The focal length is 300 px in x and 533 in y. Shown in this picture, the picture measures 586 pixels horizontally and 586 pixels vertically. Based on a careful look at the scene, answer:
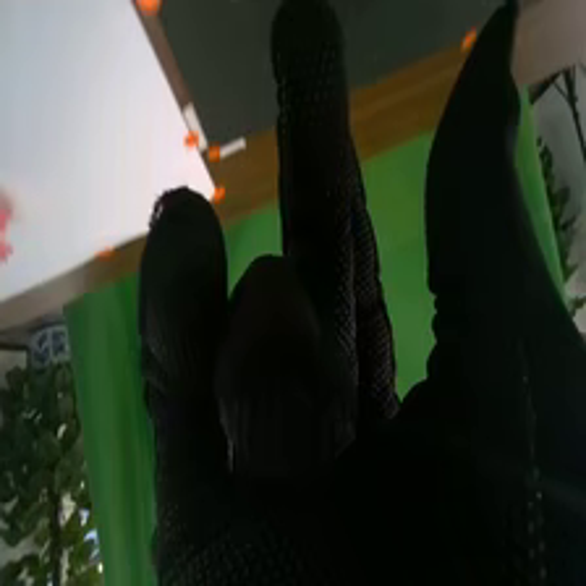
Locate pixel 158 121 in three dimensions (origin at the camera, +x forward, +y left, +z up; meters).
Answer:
(0.229, 0.107, 0.074)

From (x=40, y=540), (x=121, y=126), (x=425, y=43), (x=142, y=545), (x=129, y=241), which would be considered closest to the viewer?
(x=121, y=126)

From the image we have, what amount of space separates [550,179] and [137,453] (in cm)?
321.0

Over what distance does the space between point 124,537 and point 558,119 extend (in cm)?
337.5

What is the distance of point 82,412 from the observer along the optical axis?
1.199 m

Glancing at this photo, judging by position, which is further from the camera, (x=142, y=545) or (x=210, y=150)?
(x=142, y=545)

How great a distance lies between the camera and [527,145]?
1.170 meters

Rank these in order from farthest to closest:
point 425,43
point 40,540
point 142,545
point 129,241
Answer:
1. point 40,540
2. point 142,545
3. point 129,241
4. point 425,43

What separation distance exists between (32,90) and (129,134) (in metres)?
0.059

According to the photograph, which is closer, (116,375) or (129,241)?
(129,241)

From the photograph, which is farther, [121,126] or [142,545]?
[142,545]

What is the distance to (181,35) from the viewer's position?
0.186 metres

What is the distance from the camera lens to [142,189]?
28.1 centimetres

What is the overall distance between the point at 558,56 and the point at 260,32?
416 millimetres

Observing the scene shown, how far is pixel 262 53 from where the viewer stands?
0.219 metres

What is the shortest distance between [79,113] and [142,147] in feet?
0.159

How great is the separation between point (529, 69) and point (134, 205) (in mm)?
489

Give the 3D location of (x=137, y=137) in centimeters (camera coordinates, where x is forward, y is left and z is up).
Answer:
(23.2, 12.5, 6.8)

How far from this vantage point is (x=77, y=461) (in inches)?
96.23

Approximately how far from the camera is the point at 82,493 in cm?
244.1

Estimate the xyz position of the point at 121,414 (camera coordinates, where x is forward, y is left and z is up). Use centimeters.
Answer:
(121.1, 71.9, -28.6)

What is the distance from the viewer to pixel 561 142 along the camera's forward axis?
7.896 ft

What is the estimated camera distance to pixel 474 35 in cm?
28.9
